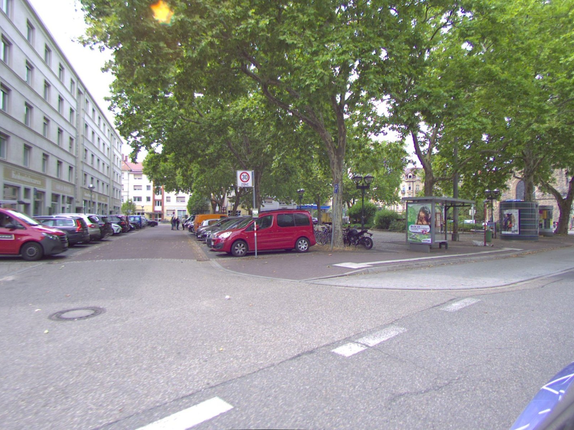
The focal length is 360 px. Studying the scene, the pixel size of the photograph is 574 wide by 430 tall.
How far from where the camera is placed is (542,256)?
17.1 m

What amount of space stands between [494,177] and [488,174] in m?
0.99

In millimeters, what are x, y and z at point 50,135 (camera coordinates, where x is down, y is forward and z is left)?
(-6747, 30326, 20922)

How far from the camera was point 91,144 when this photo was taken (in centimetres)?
4577

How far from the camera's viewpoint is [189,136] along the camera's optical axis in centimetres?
3288

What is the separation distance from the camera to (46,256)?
1332cm

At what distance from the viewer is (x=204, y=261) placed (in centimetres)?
1243

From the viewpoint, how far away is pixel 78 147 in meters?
40.3

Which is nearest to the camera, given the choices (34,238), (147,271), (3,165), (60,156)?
(147,271)

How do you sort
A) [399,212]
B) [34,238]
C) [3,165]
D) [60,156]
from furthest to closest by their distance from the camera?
[399,212]
[60,156]
[3,165]
[34,238]

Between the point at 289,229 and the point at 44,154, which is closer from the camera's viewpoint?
the point at 289,229

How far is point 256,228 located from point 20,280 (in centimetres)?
733

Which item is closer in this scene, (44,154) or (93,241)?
(93,241)

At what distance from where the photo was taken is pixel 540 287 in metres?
8.56

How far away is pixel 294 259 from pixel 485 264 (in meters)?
6.93

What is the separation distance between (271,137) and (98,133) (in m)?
42.0

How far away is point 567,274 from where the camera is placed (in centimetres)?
1077

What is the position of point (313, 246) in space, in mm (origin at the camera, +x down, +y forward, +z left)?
(1498, 17774, -1303)

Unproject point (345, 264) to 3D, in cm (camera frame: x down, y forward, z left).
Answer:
(141, 1058, -170)

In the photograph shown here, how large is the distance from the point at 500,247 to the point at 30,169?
32.0 meters

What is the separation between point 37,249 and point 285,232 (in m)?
9.16

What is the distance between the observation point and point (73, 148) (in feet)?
124

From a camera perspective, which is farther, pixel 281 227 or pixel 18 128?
pixel 18 128
